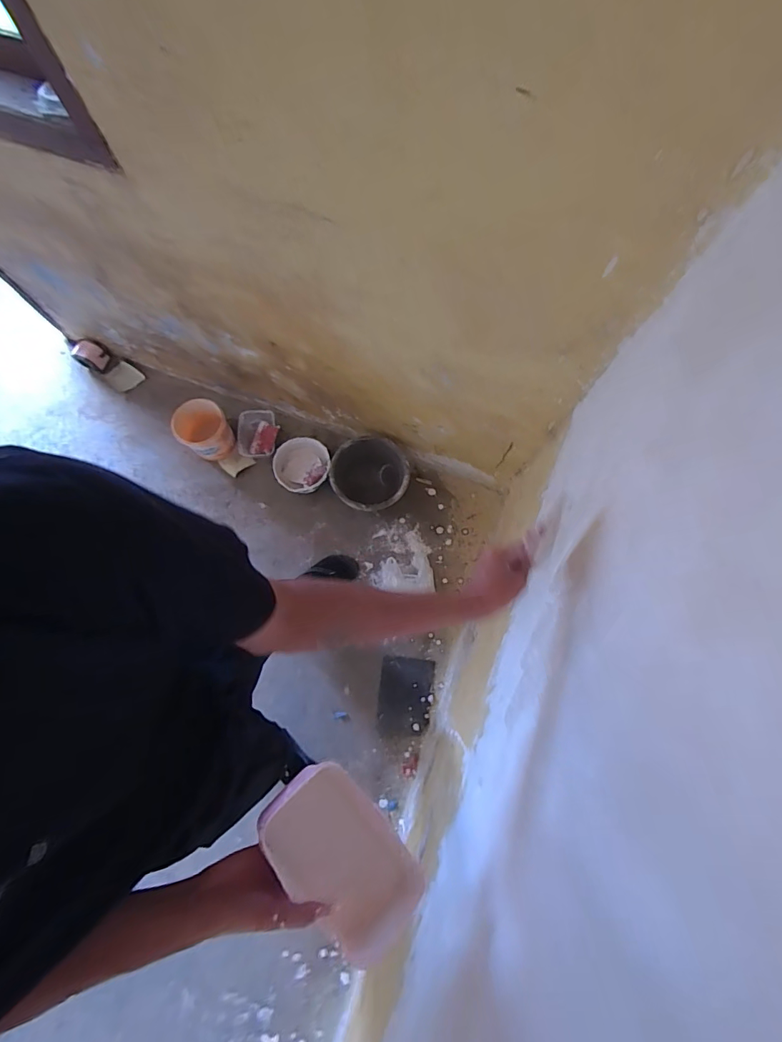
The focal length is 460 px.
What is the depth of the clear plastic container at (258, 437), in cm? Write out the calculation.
Endpoints: (258, 409), (258, 459)
True size: about 17.4 cm
Size in the image = 459 - 409 = 50 px
Depth = focal length * true size / size in the image = 460 * 17.4 / 50 = 160.1 cm
